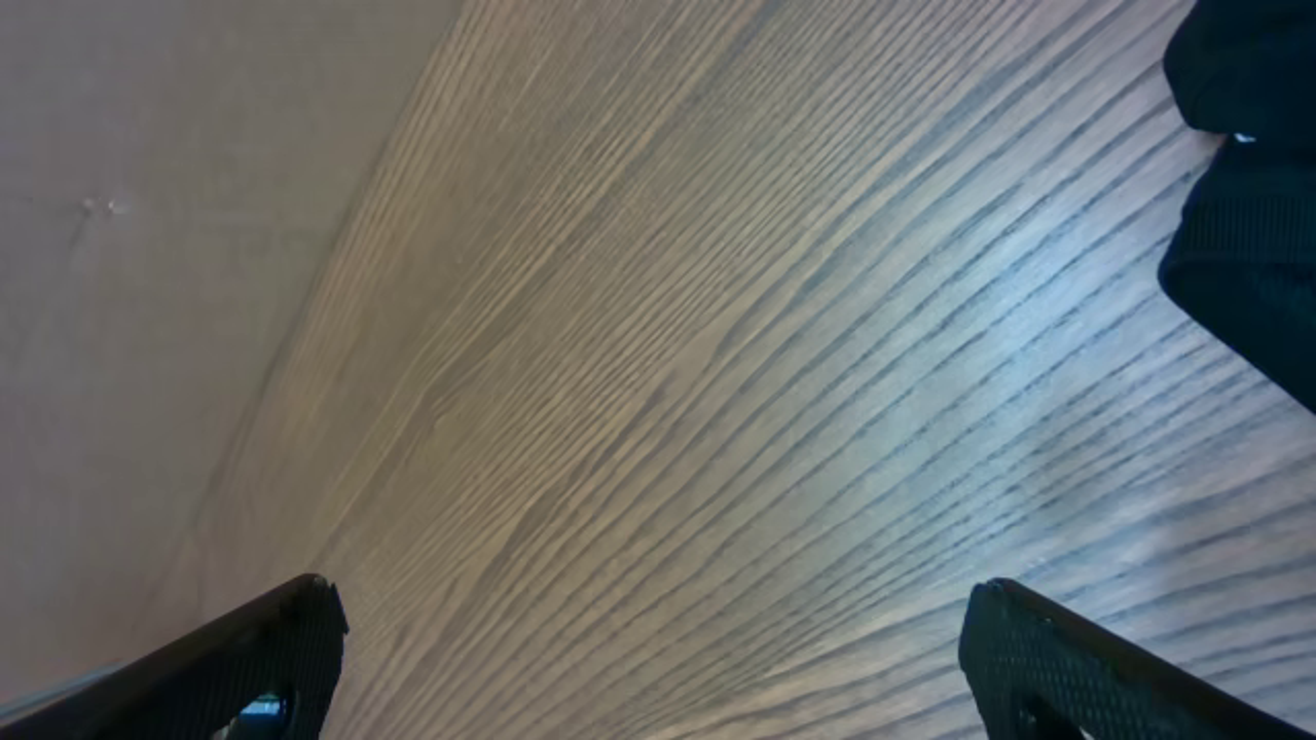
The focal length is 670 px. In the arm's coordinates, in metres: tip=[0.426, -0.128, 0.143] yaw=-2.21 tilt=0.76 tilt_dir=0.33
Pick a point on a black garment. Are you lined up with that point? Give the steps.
Black garment: at (1240, 60)
Going straight down, the gripper lands at: (944, 466)
Error right in the image ≈ 0.069 m
Error up in the image ≈ 0.108 m
Image right, in the arm's axes = (cos(yaw), sin(yaw)) = (cos(-2.21), sin(-2.21)) = (-0.597, -0.803)
Image up, in the arm's axes = (-sin(yaw), cos(yaw)) = (0.803, -0.597)
Move = error right × image right + error up × image up = 0.069 × (-0.597, -0.803) + 0.108 × (0.803, -0.597) = (0.046, -0.120) m
Goal = tip + move = (0.426, -0.128) + (0.046, -0.120) = (0.472, -0.248) m
Distance to move = √(0.046² + (-0.120)²) = 0.129 m
Lined up (within 0.02 m)? 0.129 ≥ 0.02, so no
